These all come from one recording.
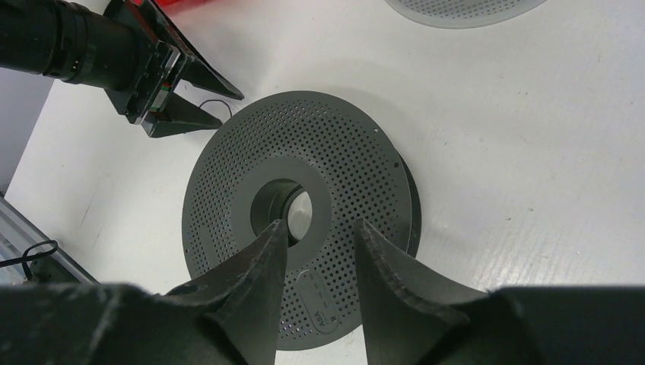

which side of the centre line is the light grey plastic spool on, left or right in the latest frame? Right.
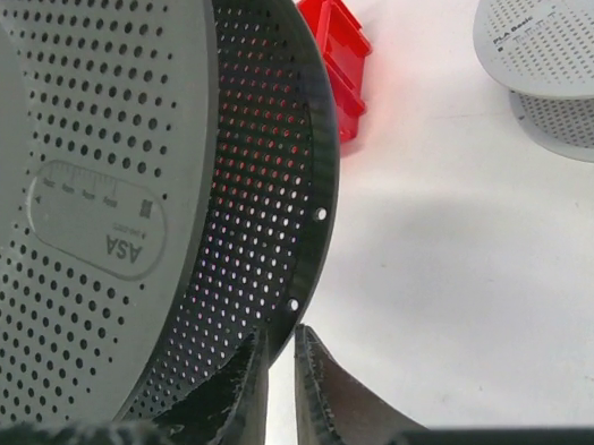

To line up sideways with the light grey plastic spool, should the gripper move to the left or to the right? Right.
